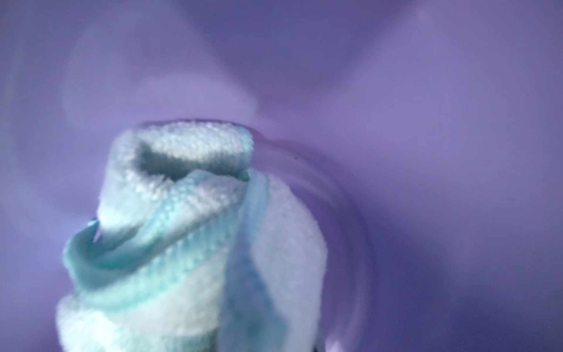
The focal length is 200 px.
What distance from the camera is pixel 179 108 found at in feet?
0.222

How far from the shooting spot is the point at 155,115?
0.068 m
